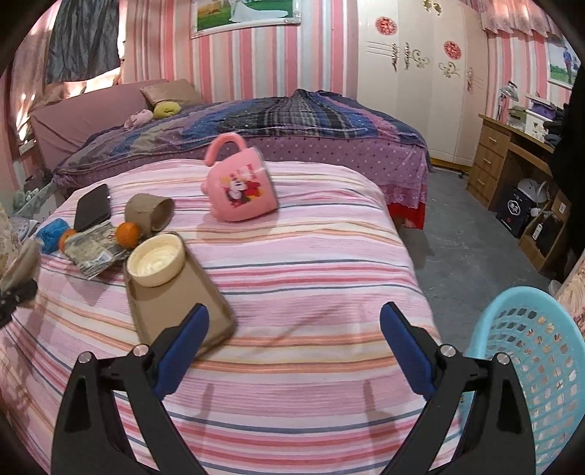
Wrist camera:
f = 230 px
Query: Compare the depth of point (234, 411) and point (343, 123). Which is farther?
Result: Point (343, 123).
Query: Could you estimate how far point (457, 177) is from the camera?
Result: 181.4 centimetres.
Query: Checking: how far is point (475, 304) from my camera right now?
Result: 68.0 centimetres.
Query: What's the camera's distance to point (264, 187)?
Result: 22.2 centimetres.
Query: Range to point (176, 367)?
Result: 7.1 centimetres.
